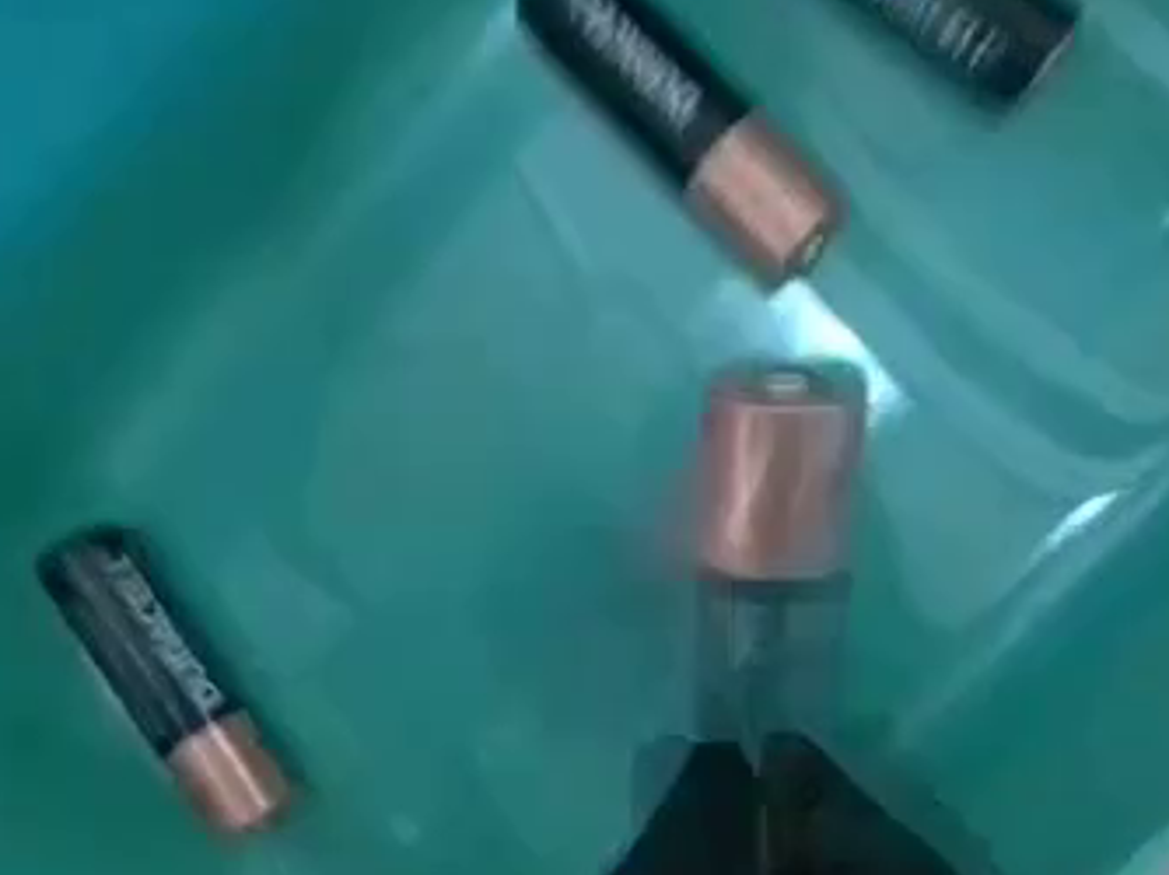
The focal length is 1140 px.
### From this photo, how wide is the battery @ <152, 652>, in m?
0.014 m

